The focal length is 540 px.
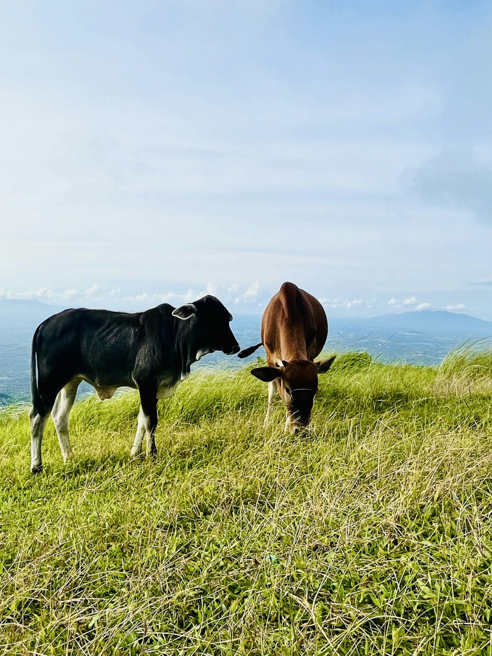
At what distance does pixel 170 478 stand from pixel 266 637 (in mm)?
2399

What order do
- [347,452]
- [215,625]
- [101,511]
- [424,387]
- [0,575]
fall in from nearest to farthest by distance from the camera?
[215,625] < [0,575] < [101,511] < [347,452] < [424,387]

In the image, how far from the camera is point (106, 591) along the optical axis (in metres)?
3.68

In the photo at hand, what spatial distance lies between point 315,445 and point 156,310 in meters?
2.28

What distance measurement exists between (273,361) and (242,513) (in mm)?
3146

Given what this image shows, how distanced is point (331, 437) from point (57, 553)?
3275 millimetres

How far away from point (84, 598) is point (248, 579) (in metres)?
1.08

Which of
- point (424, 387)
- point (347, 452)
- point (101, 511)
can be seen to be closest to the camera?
point (101, 511)

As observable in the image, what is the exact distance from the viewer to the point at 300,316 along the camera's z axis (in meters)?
7.05

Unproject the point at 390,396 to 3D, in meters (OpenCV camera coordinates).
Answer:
(2.38, 1.13, 8.90)

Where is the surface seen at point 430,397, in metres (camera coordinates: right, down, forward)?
(2.95, 1.11, 8.64)

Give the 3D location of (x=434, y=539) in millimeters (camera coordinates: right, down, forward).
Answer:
(1363, 1529, 3910)

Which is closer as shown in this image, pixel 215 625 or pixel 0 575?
pixel 215 625

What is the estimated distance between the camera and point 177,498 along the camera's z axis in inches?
186

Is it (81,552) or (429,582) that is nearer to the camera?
(429,582)

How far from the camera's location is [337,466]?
17.6ft

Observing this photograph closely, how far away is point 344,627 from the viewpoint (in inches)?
126

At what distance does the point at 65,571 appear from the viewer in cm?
389

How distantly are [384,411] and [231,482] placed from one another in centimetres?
388

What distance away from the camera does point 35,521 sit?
468 centimetres

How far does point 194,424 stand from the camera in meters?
7.39

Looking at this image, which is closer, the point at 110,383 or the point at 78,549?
the point at 78,549

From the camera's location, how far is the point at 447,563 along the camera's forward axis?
11.9 feet
